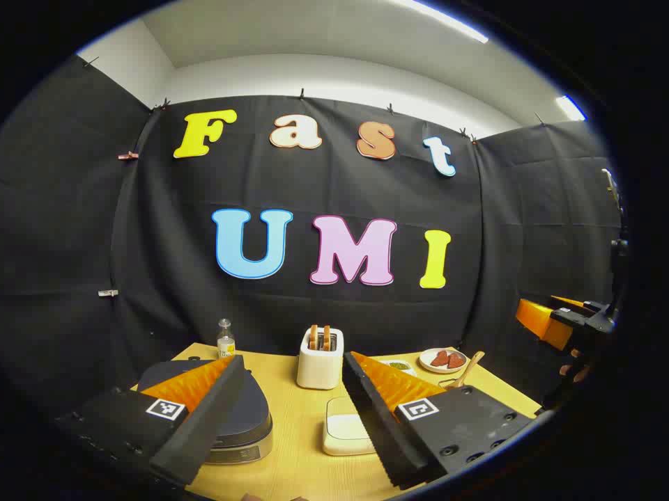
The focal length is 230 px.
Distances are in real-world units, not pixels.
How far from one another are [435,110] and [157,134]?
5.282ft

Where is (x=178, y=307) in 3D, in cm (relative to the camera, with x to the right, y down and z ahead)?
(-64.0, 27.7, 73.5)

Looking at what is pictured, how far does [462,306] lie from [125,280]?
1.61 metres

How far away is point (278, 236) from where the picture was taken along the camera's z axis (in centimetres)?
85.2

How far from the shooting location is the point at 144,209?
2.331 feet

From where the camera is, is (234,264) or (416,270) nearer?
(234,264)

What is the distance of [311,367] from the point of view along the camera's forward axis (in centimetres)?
54.0

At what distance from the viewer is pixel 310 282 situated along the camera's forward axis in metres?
0.86

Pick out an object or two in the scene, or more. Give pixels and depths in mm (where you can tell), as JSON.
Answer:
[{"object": "rice cooker", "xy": [238, 417]}, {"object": "wooden table", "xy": [294, 452]}, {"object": "small bottle", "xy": [225, 339], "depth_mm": 626}, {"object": "white toaster", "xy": [320, 358], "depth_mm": 539}]

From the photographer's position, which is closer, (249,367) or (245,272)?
(249,367)

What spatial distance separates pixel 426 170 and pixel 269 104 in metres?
0.85

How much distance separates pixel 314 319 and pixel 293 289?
16.2 cm

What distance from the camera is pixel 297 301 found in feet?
2.78

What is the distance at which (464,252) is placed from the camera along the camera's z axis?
97.6 centimetres

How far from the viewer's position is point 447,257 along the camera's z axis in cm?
95.8

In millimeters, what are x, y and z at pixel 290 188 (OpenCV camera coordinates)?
(-175, -289, 869)

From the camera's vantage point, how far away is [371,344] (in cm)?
89.2

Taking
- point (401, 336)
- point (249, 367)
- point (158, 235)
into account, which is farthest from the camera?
point (401, 336)
